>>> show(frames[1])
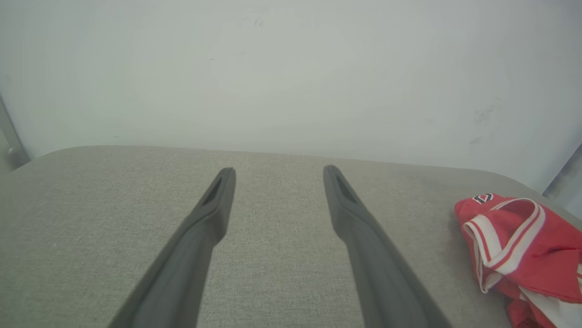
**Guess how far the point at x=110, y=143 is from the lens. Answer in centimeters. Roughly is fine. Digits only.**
62

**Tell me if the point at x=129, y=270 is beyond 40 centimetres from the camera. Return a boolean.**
False

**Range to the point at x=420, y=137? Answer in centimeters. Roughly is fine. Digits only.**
70

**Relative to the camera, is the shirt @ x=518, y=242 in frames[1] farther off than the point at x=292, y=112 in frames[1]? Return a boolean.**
False

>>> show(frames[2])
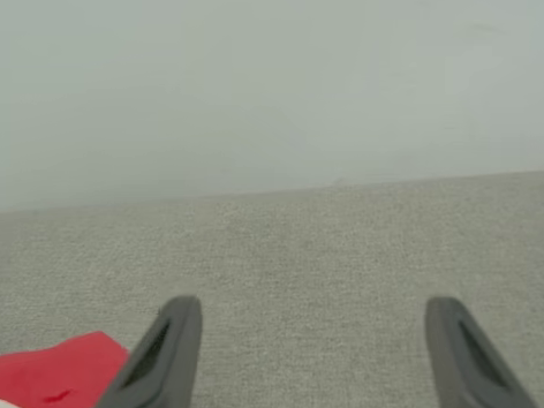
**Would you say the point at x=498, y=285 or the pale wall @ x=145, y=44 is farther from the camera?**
pale wall @ x=145, y=44

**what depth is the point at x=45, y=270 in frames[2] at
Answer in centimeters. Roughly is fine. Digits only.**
39

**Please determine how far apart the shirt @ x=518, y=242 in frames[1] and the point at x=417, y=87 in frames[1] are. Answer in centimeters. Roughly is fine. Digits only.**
53

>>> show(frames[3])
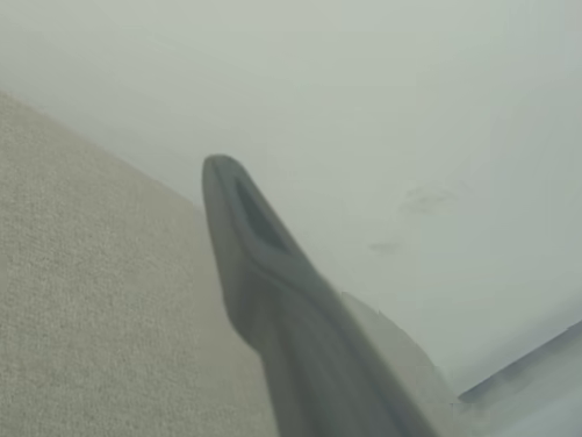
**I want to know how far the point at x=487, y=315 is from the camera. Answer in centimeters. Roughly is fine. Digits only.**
119

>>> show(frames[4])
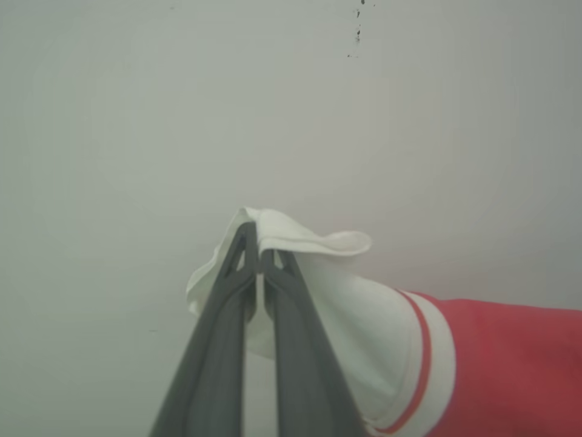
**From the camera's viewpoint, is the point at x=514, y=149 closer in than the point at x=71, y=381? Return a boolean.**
True

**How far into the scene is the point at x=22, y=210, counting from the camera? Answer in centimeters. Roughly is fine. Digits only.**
29

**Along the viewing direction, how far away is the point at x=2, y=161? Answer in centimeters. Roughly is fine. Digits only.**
27

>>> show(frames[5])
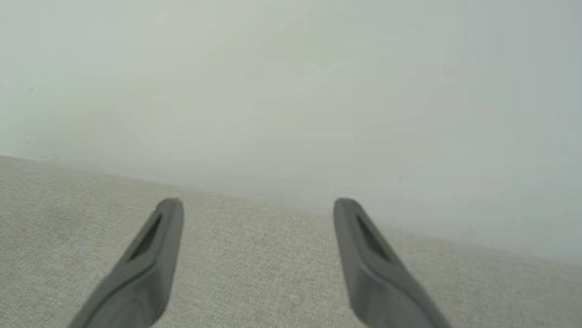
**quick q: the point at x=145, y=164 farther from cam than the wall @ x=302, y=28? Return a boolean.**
True

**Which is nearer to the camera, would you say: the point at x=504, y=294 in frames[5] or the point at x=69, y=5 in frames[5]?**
point at x=504, y=294 in frames[5]

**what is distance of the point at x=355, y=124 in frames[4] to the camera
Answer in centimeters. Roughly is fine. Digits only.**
30

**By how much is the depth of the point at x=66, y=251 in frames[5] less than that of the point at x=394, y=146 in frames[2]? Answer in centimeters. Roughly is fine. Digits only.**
34

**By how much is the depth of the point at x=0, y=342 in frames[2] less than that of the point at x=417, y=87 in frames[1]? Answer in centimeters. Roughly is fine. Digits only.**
30

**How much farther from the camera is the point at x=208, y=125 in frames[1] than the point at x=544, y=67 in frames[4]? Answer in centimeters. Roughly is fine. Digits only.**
30

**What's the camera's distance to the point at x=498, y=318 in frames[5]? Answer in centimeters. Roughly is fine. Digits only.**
24

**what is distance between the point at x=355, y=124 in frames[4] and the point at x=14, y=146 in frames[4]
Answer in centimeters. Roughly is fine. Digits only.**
34

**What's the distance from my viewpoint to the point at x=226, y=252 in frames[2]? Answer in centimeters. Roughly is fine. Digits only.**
38

